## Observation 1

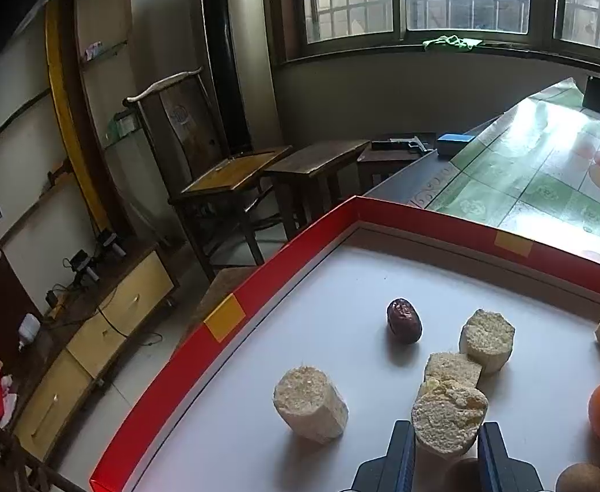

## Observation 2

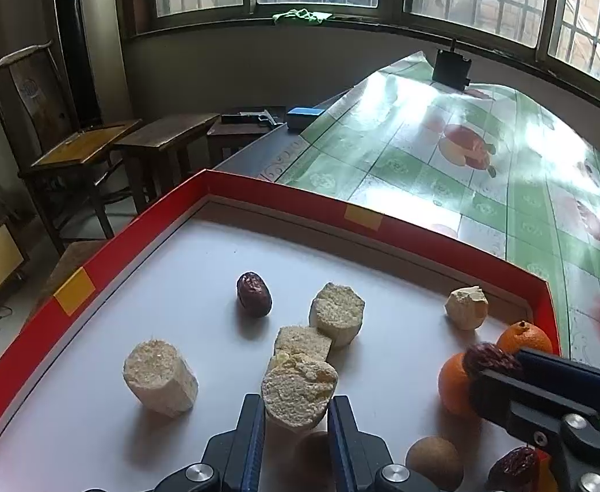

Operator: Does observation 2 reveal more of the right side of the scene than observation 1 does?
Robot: Yes.
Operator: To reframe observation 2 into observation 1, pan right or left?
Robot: Left.
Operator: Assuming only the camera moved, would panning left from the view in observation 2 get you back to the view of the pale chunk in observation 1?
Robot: Yes.
